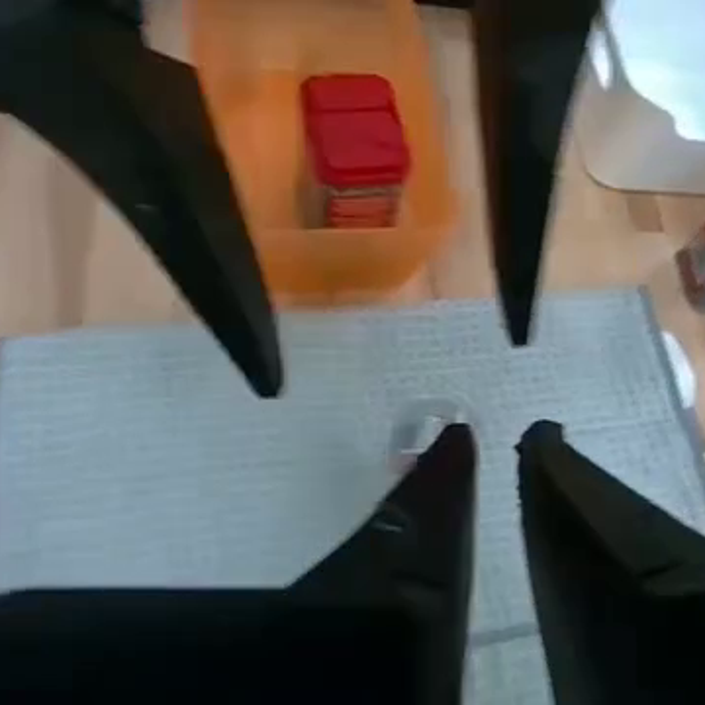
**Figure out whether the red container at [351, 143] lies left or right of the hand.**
left

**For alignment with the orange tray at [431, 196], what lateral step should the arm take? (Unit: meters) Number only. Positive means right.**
-0.02

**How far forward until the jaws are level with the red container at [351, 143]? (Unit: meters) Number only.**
0.22

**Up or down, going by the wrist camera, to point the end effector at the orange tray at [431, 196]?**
up

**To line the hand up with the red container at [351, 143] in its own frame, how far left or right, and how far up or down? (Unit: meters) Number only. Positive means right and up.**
[-0.06, 0.04]

